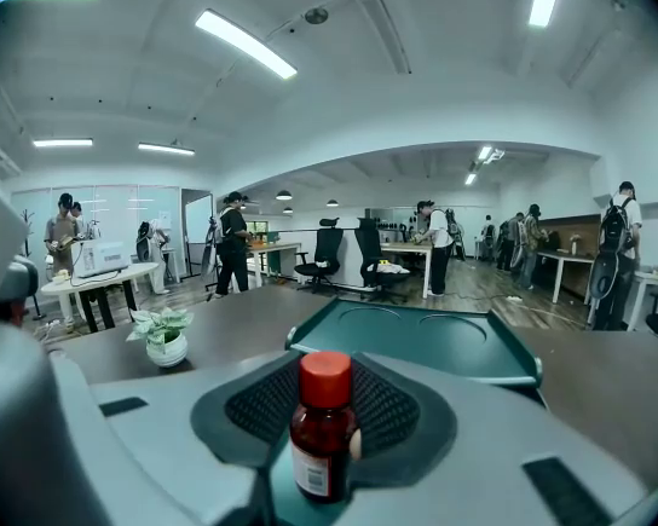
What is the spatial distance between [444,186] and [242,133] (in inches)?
215.72

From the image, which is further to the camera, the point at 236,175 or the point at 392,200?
the point at 392,200

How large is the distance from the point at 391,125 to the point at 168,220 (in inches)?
206.04

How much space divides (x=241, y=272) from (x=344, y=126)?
107.14 inches

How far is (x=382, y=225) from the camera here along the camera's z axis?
16.310ft

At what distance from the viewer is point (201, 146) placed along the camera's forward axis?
4010 mm

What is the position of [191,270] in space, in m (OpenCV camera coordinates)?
(-3.368, 0.178, 3.868)

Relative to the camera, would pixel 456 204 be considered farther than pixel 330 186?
No

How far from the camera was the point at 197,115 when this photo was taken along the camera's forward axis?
2.72 m

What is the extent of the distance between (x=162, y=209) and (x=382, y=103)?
5246 mm

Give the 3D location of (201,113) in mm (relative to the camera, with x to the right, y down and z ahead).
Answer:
(-2650, -3118, 2678)

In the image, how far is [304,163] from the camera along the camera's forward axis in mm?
3028

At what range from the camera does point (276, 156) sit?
3.34 m

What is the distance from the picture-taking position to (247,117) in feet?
10.55

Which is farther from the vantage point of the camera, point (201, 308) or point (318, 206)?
point (318, 206)

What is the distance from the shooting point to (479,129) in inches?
62.02

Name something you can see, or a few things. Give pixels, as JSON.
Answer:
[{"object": "small bottle", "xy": [322, 438]}]

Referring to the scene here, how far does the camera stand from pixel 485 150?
2601 mm
